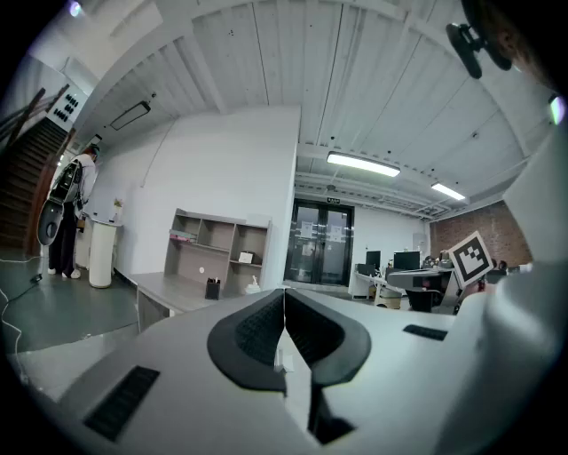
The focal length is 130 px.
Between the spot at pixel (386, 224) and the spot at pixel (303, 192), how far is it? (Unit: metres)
About 2.83 meters.

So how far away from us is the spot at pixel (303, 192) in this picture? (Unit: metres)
About 3.51 meters.

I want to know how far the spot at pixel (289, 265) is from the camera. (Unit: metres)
About 3.58 meters.

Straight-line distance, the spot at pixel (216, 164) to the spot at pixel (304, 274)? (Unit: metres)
About 3.28 meters.

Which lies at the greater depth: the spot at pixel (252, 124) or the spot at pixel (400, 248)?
The spot at pixel (400, 248).

